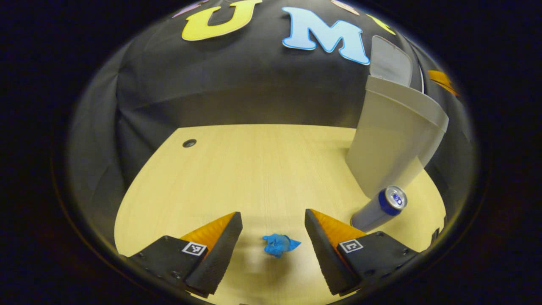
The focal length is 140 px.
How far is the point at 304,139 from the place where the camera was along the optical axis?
47.4 cm

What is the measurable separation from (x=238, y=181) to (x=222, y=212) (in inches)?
3.80

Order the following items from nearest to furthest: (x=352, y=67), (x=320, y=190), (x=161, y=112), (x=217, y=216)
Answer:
(x=217, y=216) → (x=320, y=190) → (x=352, y=67) → (x=161, y=112)

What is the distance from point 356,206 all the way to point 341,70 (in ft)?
1.73

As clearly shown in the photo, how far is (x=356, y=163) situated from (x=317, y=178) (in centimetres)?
12.9

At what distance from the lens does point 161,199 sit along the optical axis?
0.24 m

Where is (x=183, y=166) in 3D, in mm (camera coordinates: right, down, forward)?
(-256, 32, 339)

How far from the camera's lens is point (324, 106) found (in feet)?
1.59

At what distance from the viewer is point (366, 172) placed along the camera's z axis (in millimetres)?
278

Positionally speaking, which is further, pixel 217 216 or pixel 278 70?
pixel 278 70

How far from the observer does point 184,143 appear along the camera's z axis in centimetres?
43.2

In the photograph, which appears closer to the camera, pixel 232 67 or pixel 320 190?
pixel 320 190

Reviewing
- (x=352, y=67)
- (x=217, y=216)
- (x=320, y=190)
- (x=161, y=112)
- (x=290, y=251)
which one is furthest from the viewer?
(x=161, y=112)

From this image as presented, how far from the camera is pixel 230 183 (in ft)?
1.00

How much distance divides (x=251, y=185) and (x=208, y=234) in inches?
8.58

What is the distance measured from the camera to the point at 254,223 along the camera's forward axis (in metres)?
0.23

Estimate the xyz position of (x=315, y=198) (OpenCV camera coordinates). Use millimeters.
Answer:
(100, 105, 277)

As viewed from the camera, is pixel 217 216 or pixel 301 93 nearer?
pixel 217 216

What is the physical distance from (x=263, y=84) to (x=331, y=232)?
513 millimetres

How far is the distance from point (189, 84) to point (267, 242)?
0.64m

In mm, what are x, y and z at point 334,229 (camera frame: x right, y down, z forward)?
(54, 71, 91)

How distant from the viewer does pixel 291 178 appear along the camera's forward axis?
325 mm

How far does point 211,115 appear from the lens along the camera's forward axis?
20.06 inches
